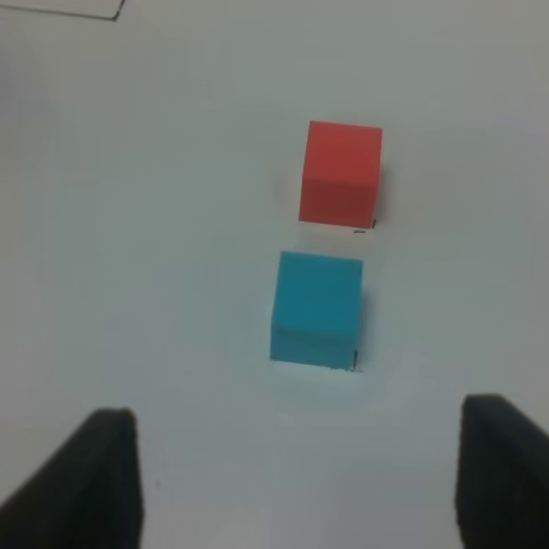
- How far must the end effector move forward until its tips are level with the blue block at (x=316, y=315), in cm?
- Approx. 22.5 centimetres.
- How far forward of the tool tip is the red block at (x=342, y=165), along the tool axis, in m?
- Approximately 0.296 metres.
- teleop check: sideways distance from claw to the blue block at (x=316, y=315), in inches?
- About 1.1 inches right.
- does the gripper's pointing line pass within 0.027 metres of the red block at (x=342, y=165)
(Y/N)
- N
